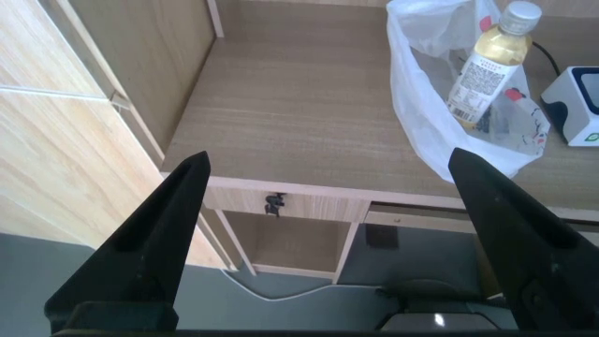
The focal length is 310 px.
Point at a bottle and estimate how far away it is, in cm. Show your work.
Location: (502, 46)
Endpoints: (475, 47), (511, 74)
Apparent size = √((511 - 475)² + (74 - 47)²) = 45 px
Real size ≈ 5.9 cm
Depth = focal length · real size / apparent size = 310 · 5.9 / 45 = 40.6 cm
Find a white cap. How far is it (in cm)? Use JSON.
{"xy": [520, 15], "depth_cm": 36.2}
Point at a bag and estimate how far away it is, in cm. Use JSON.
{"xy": [440, 26], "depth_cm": 54.2}
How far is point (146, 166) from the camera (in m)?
0.496
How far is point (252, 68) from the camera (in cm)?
57.3
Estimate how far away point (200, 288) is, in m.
1.051
